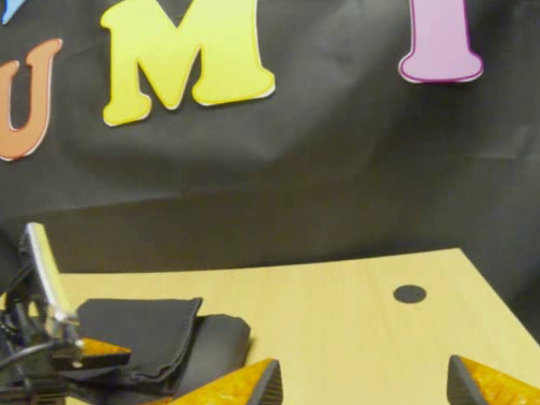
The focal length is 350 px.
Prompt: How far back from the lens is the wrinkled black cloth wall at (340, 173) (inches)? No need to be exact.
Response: 24 inches

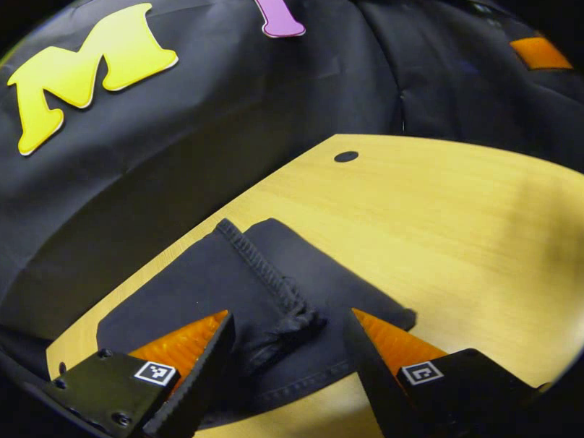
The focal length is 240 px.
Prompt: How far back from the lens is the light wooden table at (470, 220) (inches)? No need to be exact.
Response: 9 inches

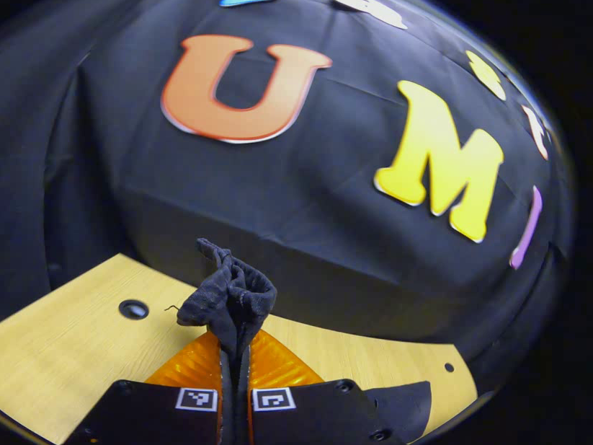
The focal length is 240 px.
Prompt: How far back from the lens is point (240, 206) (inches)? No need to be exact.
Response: 13 inches

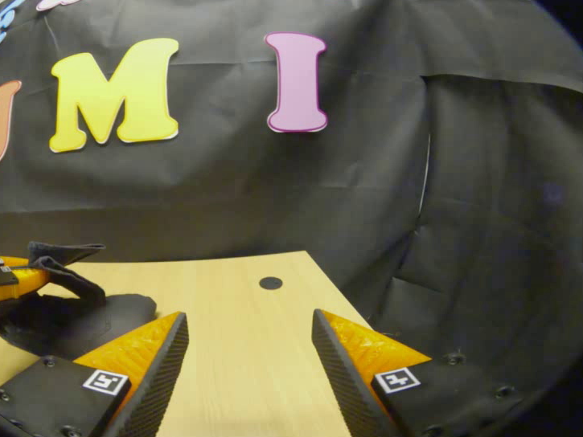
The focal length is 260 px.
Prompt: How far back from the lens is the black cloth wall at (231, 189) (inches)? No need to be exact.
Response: 25 inches

